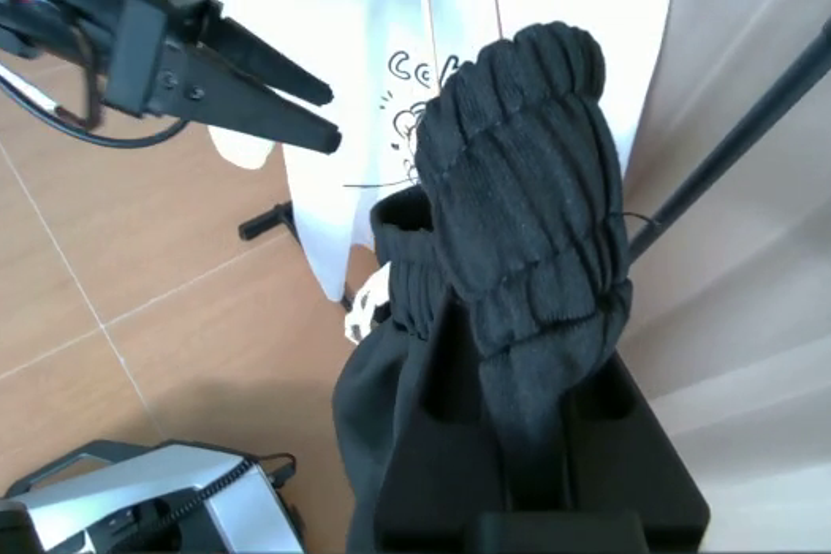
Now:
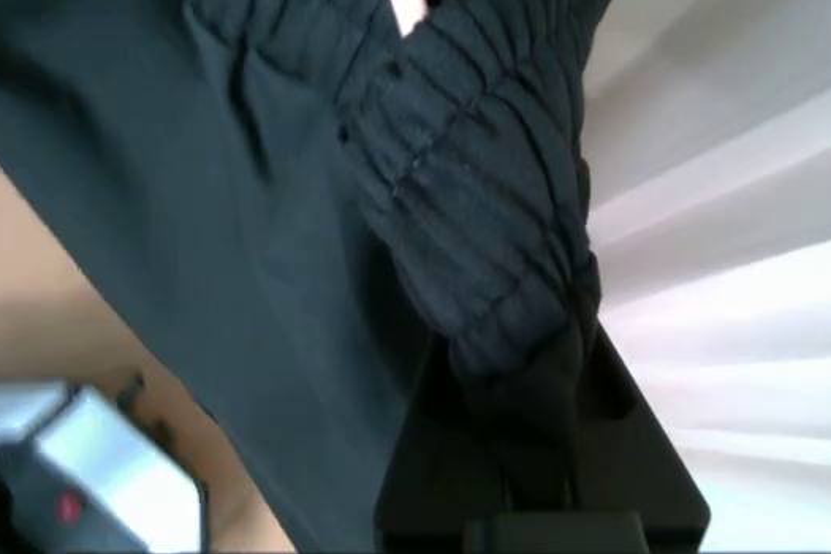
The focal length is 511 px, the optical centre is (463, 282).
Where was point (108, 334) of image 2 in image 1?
[272, 424]
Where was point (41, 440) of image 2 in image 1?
[213, 498]
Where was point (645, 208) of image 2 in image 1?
[770, 384]
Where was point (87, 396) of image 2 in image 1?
[254, 468]
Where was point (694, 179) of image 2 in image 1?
[819, 362]
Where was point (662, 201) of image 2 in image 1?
[788, 380]
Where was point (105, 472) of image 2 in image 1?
[248, 540]
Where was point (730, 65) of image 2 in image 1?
out of view
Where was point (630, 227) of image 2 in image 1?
[756, 402]
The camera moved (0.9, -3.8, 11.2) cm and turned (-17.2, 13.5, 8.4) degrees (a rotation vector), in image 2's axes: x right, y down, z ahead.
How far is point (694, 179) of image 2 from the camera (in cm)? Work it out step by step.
Same point in image 1: (819, 362)
Lens distortion: too large to triangulate
Depth by eye ≈ 65.3 cm
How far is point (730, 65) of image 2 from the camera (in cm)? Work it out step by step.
Same point in image 1: out of view, so can't triangulate
Depth by eye ≈ 51.2 cm
